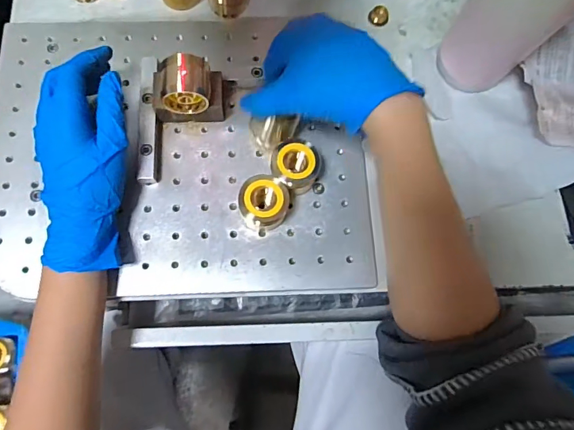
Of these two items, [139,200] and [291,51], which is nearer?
[291,51]

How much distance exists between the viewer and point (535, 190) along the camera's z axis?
1.316ft

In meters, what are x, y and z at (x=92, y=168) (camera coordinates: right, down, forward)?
(-0.148, -0.035, 0.316)

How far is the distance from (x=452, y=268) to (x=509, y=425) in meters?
0.105

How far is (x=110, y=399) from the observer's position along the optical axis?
41.0 centimetres

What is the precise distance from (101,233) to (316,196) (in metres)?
0.183

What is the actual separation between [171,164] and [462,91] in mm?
294

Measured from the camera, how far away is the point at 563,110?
0.398m

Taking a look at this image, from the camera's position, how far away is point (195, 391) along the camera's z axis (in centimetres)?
103.7

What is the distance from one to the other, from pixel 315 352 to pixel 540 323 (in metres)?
0.249

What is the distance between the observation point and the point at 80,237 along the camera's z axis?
1.041 ft

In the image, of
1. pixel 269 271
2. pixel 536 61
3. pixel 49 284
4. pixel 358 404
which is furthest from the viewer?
pixel 358 404

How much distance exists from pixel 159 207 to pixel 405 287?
21.5cm

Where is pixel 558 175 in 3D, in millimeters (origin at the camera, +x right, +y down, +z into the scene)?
(242, -36, 395)

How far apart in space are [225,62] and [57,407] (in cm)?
32.5

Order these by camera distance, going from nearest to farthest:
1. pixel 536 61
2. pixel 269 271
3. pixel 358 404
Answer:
pixel 269 271
pixel 536 61
pixel 358 404

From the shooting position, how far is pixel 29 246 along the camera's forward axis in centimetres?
35.6

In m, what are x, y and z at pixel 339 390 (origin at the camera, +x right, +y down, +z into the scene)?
(0.058, 0.198, 0.494)

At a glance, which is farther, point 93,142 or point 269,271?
point 269,271

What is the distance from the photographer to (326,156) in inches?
15.58

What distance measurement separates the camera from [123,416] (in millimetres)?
416

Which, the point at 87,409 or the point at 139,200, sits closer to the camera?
the point at 87,409

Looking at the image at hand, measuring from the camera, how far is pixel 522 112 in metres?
0.411
